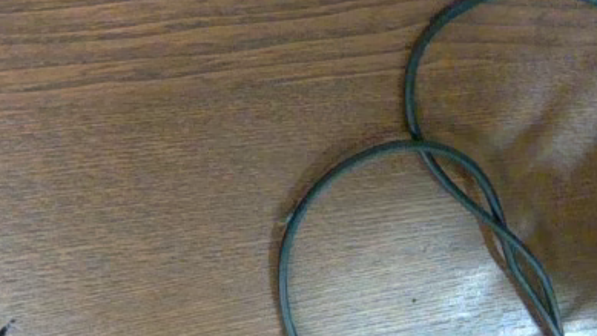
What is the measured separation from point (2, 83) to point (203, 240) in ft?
0.289

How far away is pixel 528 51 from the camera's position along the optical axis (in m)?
0.204

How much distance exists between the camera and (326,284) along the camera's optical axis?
0.688 feet

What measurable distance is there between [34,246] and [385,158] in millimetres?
137

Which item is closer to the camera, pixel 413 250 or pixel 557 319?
pixel 413 250

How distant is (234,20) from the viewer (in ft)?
0.564

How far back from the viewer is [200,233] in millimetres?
189

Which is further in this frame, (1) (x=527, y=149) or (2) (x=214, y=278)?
(1) (x=527, y=149)

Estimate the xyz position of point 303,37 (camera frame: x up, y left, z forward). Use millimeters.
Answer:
(45, -1, 179)

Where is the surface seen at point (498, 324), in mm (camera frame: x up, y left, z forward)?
(-75, -95, 240)

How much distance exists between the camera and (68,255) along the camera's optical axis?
178mm

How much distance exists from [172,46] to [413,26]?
8.7 cm

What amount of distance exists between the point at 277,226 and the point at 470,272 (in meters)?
0.094

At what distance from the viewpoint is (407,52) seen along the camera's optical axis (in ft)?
0.627

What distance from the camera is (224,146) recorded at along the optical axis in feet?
0.599

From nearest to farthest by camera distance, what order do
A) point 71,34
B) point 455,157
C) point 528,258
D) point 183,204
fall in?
1. point 71,34
2. point 183,204
3. point 455,157
4. point 528,258

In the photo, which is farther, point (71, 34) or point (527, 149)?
point (527, 149)

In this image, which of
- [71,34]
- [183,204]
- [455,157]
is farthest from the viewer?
[455,157]

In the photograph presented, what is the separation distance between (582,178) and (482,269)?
2.29 inches

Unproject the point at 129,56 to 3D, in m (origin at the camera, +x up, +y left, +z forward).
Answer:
(0.037, 0.057, 0.166)

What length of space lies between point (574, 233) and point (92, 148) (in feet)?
0.696

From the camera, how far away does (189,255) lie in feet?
0.625

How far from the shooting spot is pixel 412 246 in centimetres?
21.5
